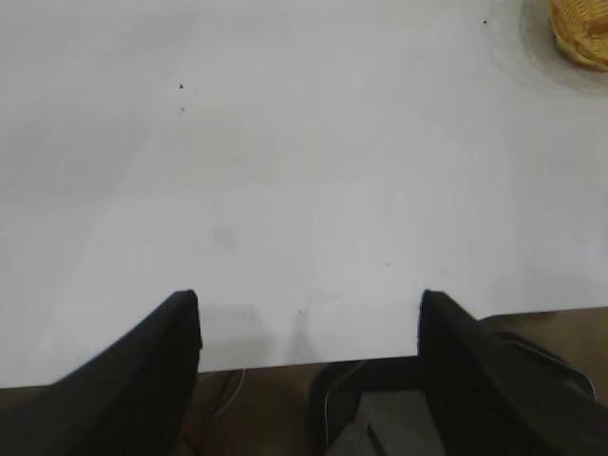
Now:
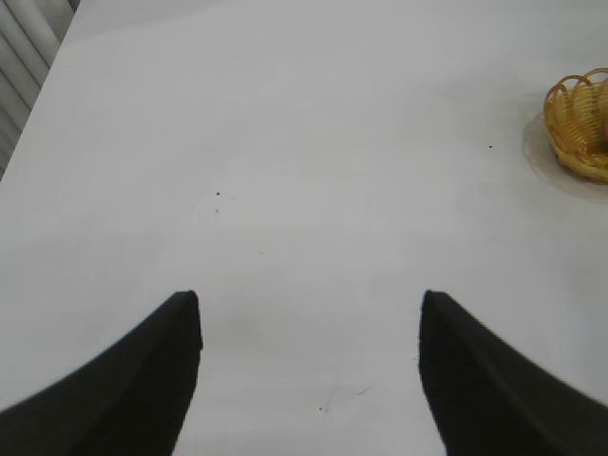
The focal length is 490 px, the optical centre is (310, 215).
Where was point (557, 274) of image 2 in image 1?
[531, 176]
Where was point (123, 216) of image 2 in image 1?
[81, 113]
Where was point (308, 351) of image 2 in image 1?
[287, 259]
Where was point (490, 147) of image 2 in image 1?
[483, 23]
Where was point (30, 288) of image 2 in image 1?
out of view
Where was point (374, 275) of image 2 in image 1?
[352, 180]
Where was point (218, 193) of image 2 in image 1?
[181, 86]
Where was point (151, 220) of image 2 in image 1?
[112, 119]
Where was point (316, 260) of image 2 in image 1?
[293, 165]
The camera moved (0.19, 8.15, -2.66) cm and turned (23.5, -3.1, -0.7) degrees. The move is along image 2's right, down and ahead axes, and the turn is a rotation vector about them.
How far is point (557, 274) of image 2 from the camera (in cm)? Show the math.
In image 1: (531, 176)
Lens distortion: small
Corrected for the turn = (531, 176) rotated by (-23.5, 3.1, 0.7) degrees = (577, 388)
Disparity in y = 388 - 274 = 114 px
Pixels from centre = 388 - 215 = 173 px
Depth = (focal length · move down - pixels from centre · move ahead) / disparity = (490 · 8.15 - 173 · (-2.66)) / 114 = (3993.5 - (-460.18)) / 114 = 4453.68 / 114 = 39.1 cm
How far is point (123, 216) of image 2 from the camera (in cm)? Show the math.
In image 1: (81, 113)
Lens distortion: small
Corrected for the turn = (81, 113) rotated by (-23.5, 3.1, 0.7) degrees = (113, 314)
Disparity in y = 314 - 216 = 98 px
Pixels from centre = 314 - 215 = 99 px
Depth = (focal length · move down - pixels from centre · move ahead) / disparity = (490 · 8.15 - 99 · (-2.66)) / 98 = (3993.5 - (-263.34)) / 98 = 4256.84 / 98 = 43.4 cm
